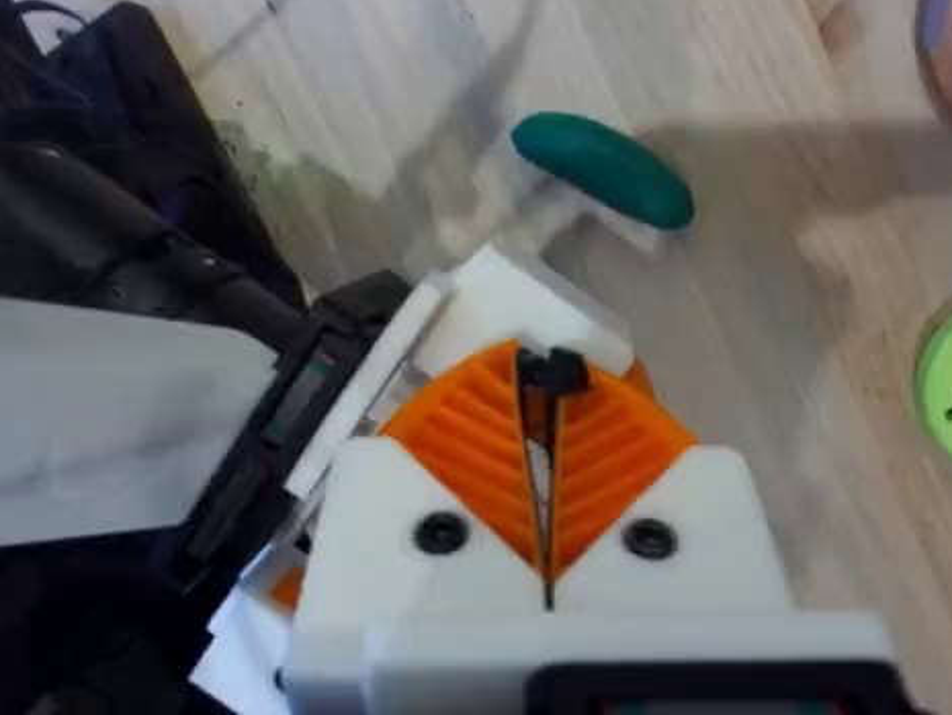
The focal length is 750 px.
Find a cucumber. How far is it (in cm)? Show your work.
Position in the image: (566, 142)
Opposite edges: (526, 119), (693, 215)
Apparent size = √((693 - 526)² + (215 - 119)²) = 193 px
Actual size ≈ 8.8 cm
Depth = focal length · actual size / apparent size = 750 · 8.8 / 193 = 34.2 cm
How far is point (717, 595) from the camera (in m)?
0.12
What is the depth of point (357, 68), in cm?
37.5
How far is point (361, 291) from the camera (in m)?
0.22
